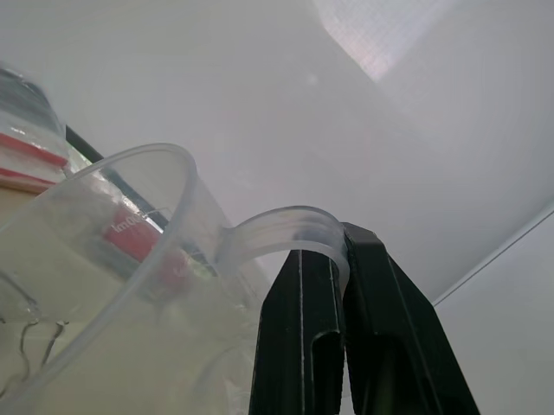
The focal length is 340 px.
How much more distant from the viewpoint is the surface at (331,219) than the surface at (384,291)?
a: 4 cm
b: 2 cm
b
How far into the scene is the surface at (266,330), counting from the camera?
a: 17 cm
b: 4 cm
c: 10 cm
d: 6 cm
d
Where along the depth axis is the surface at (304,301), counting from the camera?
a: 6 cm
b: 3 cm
a
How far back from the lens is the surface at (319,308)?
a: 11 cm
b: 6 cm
b
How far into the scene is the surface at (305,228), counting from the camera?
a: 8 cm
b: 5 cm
a
